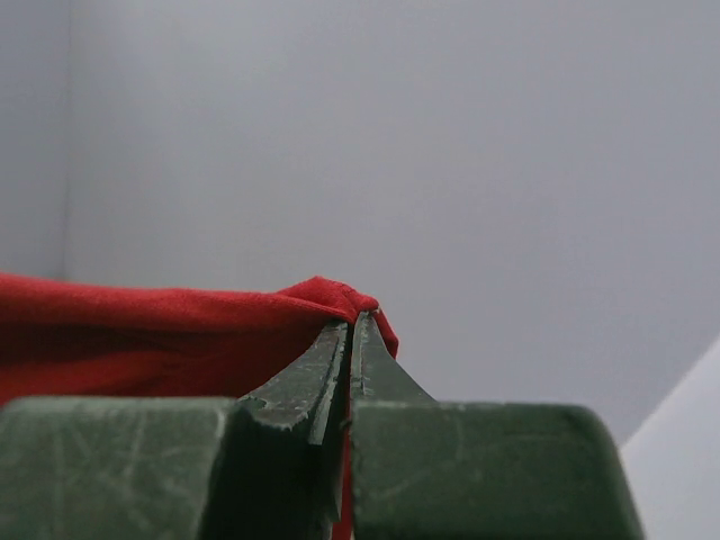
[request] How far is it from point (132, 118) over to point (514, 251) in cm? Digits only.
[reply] 75.3
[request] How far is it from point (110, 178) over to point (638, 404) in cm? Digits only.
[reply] 105.5
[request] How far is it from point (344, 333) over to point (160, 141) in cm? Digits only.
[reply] 86.0
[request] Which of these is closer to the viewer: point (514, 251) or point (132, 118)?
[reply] point (514, 251)
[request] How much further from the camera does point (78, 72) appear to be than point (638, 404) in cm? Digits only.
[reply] 18.5
